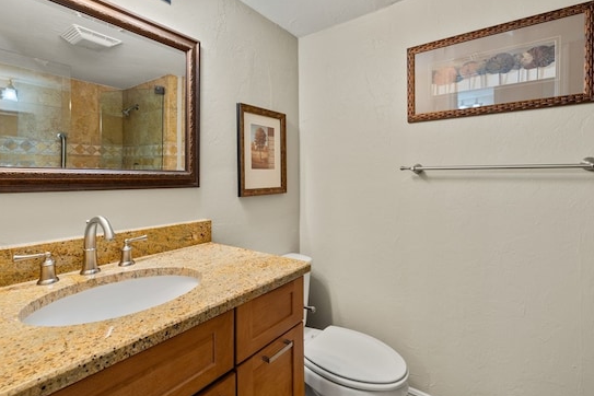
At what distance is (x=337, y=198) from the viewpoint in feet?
6.37

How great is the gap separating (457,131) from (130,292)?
1.54m

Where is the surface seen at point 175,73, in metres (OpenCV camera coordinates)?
(-0.52, -0.53, 1.35)

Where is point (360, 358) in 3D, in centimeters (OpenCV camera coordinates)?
(29, 72, 147)

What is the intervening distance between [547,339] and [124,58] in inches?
80.9

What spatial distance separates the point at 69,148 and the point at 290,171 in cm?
122

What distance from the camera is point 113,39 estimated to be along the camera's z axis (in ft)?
3.79

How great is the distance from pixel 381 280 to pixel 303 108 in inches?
45.3

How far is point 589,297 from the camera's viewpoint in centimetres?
129

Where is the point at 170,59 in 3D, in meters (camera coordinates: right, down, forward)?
(-0.54, -0.59, 1.33)

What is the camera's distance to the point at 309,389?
152 centimetres

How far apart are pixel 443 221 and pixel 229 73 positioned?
4.27ft

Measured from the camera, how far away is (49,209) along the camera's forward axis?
1.03 m

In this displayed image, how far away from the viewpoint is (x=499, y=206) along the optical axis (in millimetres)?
1450

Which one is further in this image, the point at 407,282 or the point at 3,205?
the point at 407,282

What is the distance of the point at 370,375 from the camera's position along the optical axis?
4.43ft

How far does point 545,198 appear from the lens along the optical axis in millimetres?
1351

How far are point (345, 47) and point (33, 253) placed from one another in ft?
5.75

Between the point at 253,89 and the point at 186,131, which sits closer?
the point at 186,131

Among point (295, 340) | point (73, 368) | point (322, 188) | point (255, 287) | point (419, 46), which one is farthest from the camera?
point (322, 188)

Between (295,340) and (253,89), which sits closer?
(295,340)

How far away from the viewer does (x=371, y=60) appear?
1763 millimetres

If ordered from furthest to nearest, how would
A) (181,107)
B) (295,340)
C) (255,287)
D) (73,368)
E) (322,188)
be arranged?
(322,188)
(181,107)
(295,340)
(255,287)
(73,368)
